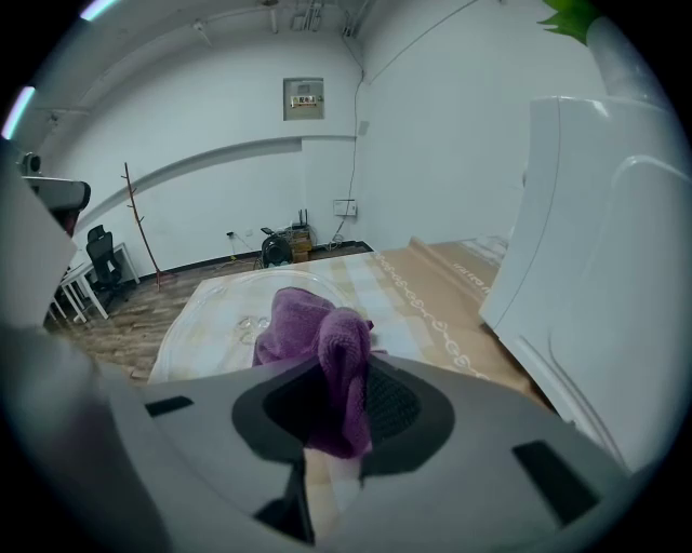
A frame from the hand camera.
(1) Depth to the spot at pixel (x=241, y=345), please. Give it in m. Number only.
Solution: 0.162
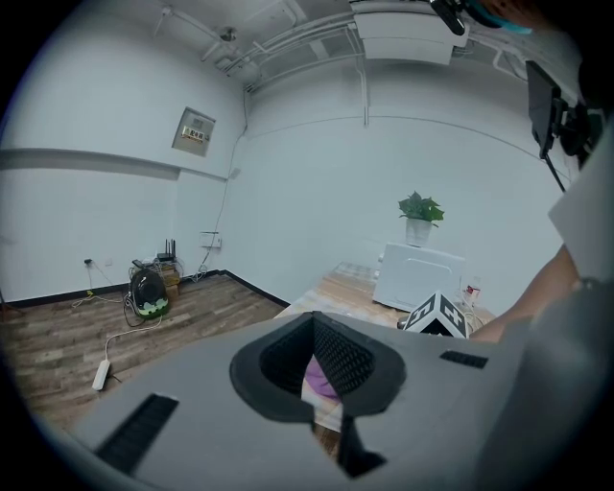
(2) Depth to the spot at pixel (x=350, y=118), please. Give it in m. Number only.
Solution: 1.135
